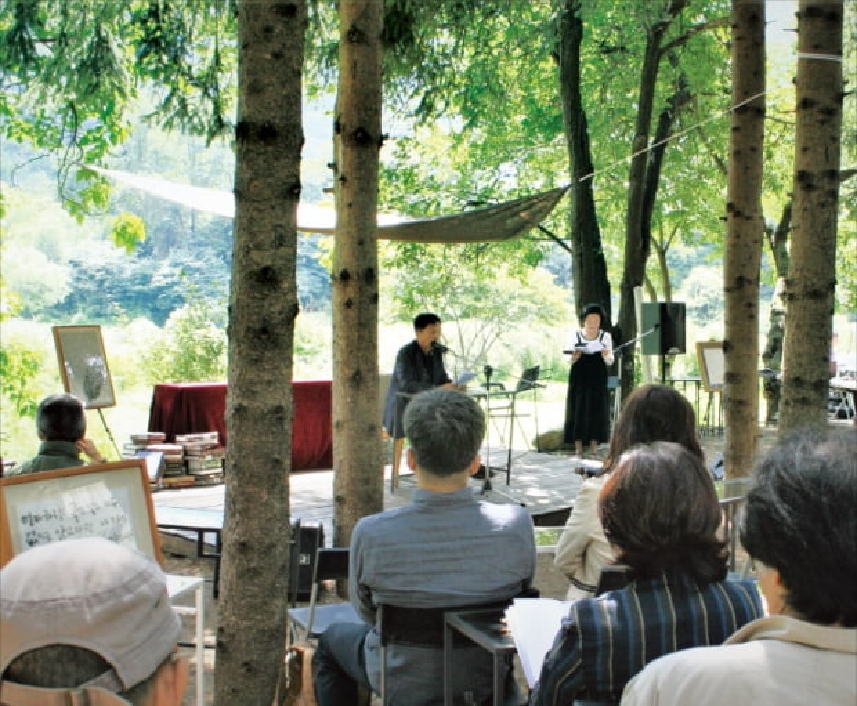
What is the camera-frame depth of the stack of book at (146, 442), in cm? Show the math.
Edge pixels: (121, 453), (165, 434)
Actual size across the line of sight: about 41.7 cm
Size in pixels = sqrt((165 - 121)^2 + (453 - 434)^2) = 48 px
Focal length: about 950 px
Distance from the camera = focal length * actual size / size in pixels = 950 * 41.7 / 48 = 825.3 cm
